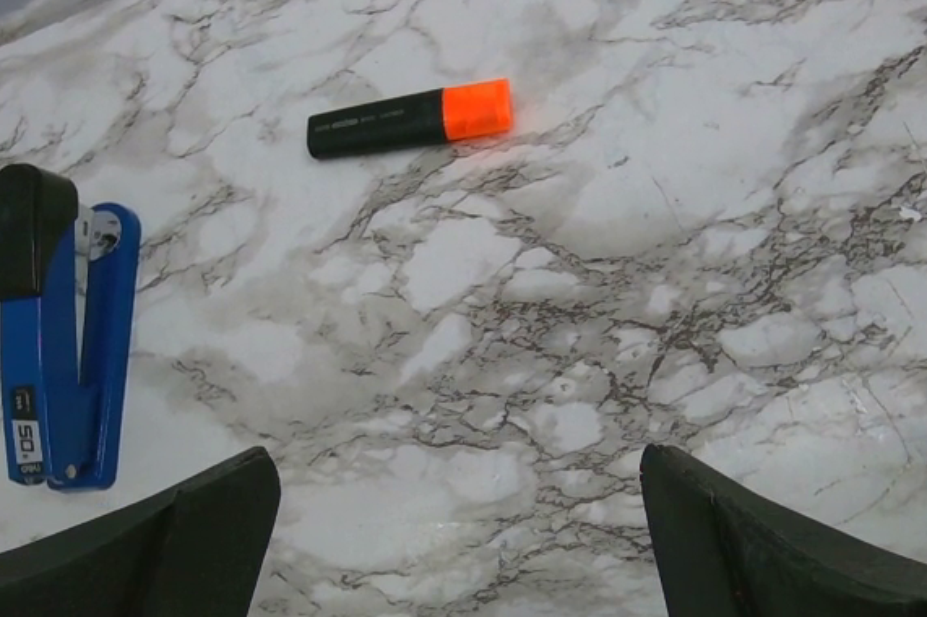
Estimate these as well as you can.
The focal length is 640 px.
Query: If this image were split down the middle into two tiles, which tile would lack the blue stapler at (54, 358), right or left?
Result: Right.
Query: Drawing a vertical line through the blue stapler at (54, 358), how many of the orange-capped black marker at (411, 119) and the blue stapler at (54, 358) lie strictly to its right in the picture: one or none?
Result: One.
